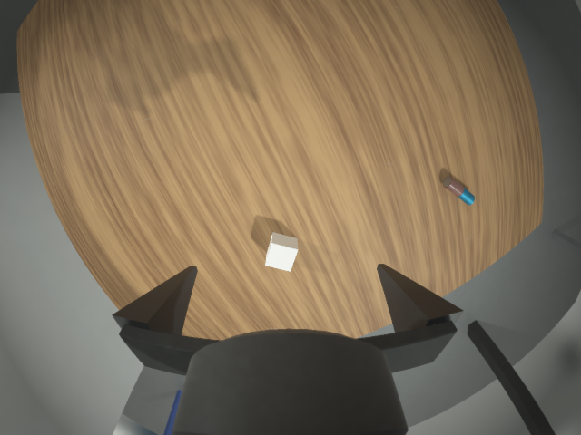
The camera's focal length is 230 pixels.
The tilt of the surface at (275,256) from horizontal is 0 deg.
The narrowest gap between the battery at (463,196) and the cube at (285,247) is 17 centimetres.
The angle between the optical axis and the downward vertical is 20 deg.
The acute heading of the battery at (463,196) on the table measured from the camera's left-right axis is 24 deg.
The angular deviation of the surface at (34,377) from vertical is 0 deg.
